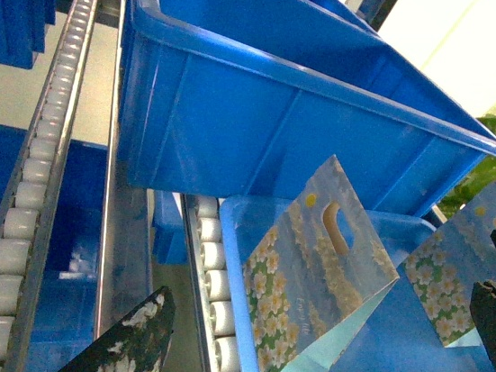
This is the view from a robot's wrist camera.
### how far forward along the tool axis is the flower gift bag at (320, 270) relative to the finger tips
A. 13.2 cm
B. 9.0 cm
A. 13.2 cm

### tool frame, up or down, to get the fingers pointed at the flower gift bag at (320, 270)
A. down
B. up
A. down

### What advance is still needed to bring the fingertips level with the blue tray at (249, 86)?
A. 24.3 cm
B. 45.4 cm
A. 24.3 cm

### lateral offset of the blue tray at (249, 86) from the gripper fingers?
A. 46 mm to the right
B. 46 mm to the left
B. 46 mm to the left

